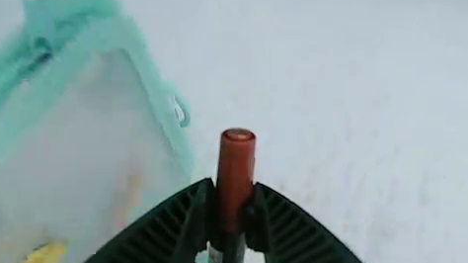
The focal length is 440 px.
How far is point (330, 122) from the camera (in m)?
0.326
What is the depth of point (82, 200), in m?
0.301
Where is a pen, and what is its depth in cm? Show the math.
Location: (235, 172)
Opposite edges: (209, 245), (244, 249)
Size in the image = sqrt((244 - 209)**2 + (249 - 245)**2) = 35 px
Actual size ~ 1.1 cm
Distance from the camera = focal length * actual size / size in the image = 440 * 1.1 / 35 = 13.8 cm
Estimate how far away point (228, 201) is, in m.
0.132
